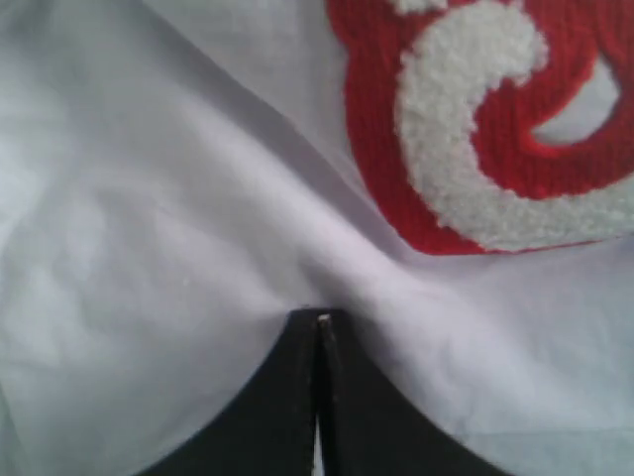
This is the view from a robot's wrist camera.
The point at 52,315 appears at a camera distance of 4.8 inches.
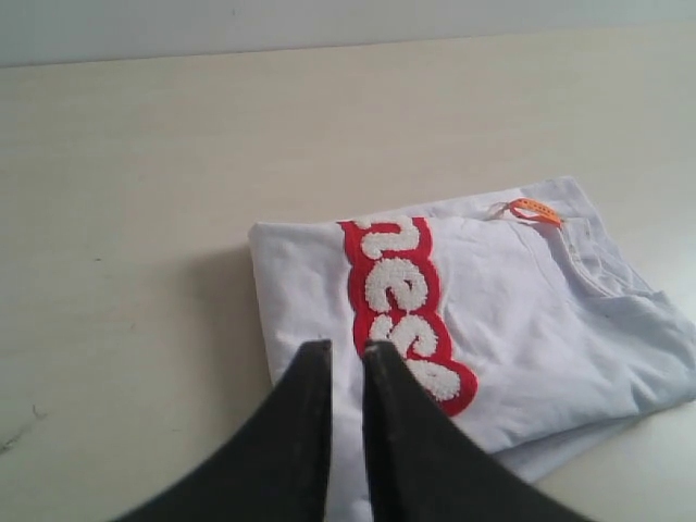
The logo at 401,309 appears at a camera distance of 14.7 inches.
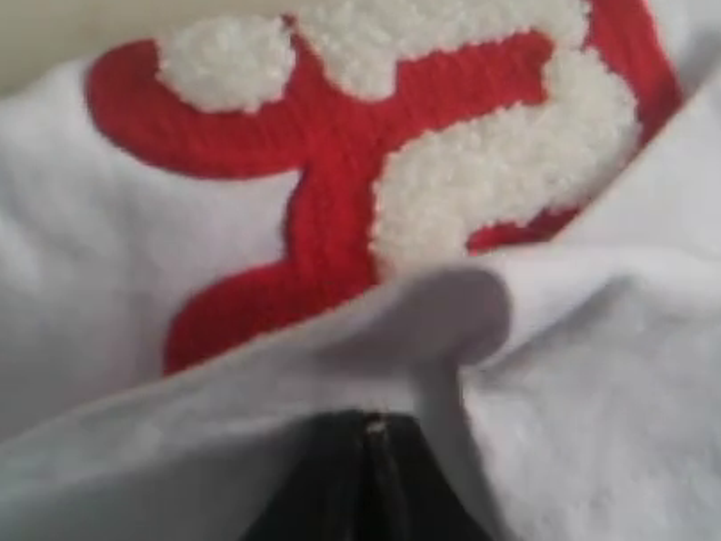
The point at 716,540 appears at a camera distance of 5.7 inches.
